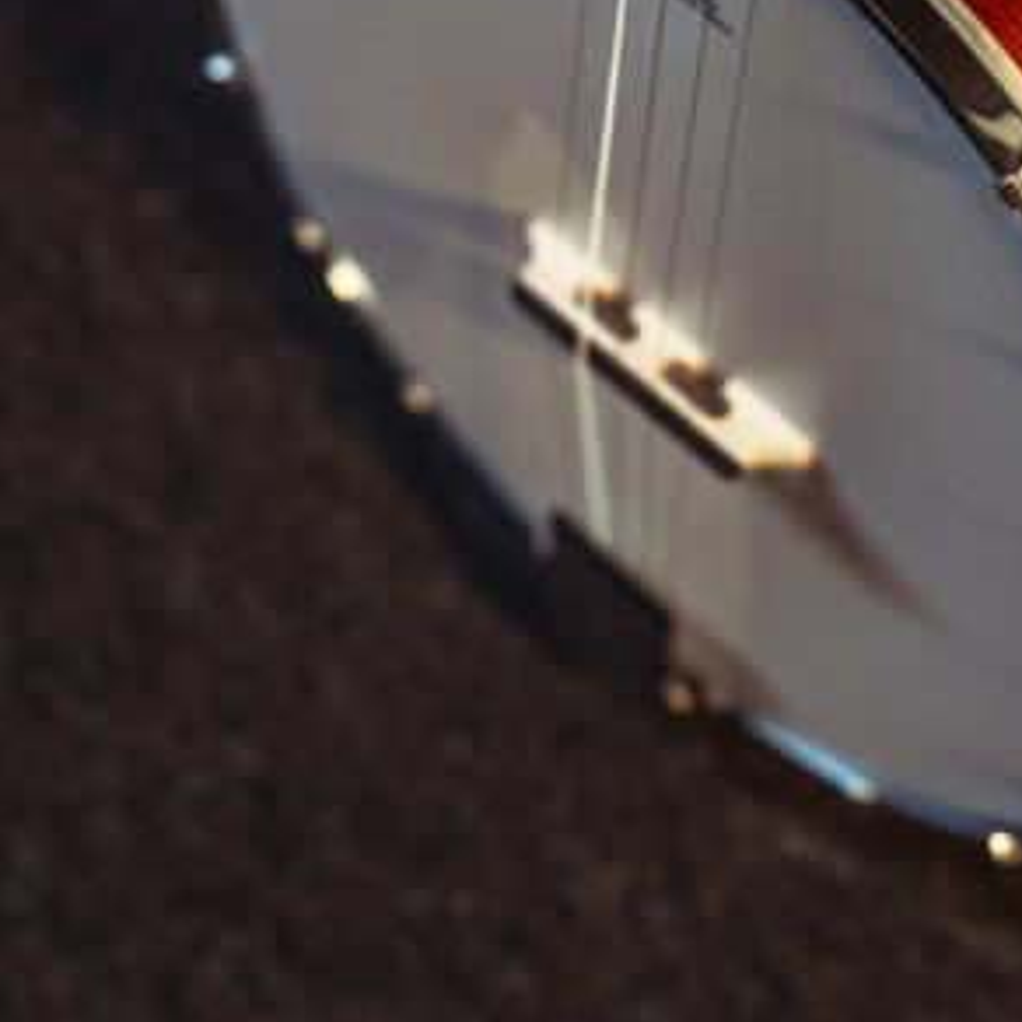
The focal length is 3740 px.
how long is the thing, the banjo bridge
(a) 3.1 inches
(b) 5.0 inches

(a)

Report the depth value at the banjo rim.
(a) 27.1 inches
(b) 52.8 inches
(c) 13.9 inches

(a)

